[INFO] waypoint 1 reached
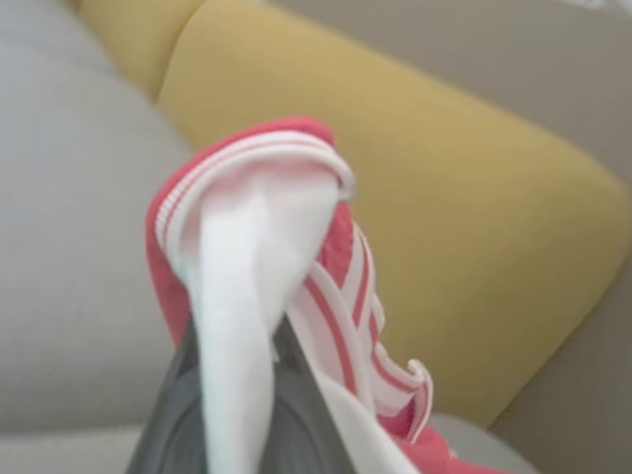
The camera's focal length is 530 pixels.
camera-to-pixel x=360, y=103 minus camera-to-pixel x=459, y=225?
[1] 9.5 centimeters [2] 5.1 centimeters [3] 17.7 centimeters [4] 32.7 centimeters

3

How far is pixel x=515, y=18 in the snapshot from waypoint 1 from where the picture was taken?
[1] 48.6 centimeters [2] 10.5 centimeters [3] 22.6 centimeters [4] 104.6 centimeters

4

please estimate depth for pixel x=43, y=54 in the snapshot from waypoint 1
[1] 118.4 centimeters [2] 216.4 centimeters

1

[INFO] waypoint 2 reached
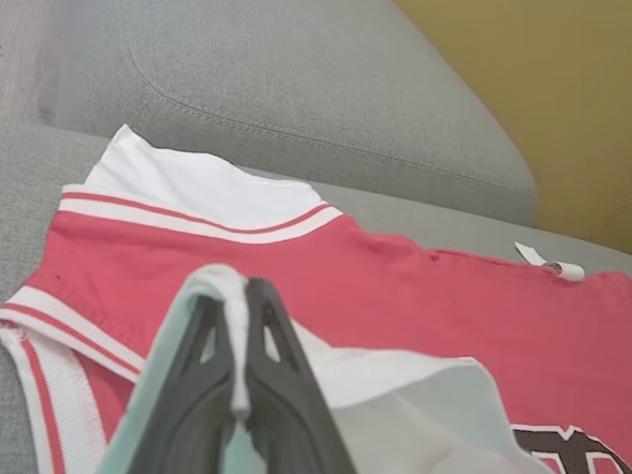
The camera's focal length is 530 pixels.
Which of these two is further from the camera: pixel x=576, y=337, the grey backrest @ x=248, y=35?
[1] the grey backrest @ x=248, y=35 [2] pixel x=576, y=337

1

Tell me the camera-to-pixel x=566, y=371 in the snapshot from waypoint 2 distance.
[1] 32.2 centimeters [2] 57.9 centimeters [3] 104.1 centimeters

1

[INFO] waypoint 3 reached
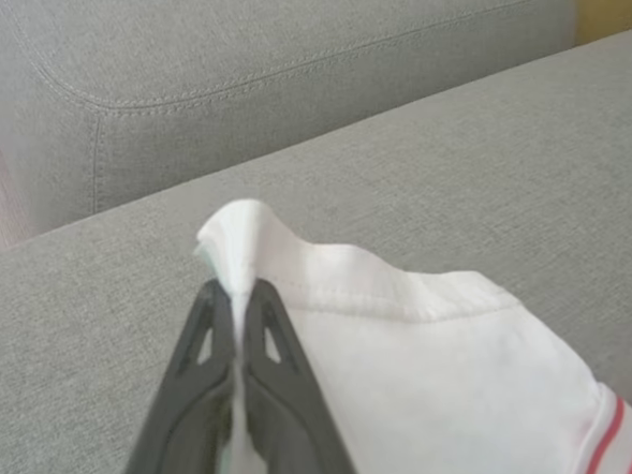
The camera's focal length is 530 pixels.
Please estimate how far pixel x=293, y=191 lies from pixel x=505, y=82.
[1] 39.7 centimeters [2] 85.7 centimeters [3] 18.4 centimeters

3

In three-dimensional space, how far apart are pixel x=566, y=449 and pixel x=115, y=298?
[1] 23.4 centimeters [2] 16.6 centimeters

2

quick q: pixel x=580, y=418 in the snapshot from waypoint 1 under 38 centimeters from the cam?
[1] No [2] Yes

1

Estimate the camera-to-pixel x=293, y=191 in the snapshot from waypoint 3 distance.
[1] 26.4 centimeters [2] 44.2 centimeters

1

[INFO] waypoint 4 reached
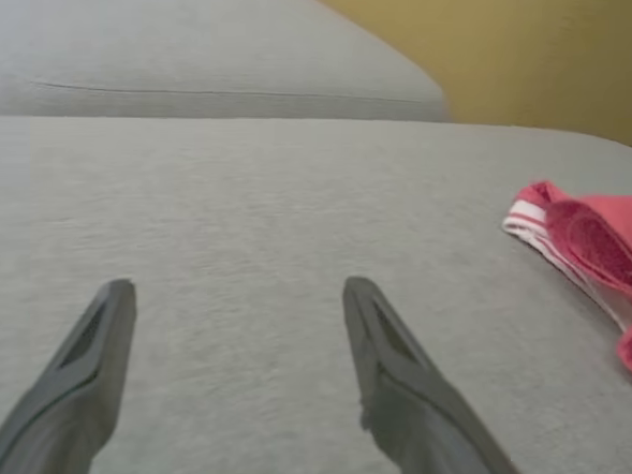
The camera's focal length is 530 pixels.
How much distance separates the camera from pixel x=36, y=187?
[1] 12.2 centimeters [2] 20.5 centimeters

2

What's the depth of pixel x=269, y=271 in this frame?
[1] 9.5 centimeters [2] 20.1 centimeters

2

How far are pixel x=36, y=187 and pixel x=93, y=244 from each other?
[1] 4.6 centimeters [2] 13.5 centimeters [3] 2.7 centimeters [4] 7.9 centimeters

1

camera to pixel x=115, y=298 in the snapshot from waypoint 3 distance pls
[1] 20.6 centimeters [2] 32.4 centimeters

1

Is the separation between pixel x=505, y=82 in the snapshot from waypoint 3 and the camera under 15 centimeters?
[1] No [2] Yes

1

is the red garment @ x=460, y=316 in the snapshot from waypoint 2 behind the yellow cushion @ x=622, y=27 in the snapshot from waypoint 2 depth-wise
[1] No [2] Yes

1

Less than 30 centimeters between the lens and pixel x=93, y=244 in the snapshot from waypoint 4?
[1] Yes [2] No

1

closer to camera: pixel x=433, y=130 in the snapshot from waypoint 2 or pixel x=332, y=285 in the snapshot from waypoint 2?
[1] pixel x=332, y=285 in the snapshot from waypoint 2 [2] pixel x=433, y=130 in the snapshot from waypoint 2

1

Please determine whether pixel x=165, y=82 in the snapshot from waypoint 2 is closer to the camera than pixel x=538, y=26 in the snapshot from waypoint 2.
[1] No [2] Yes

2

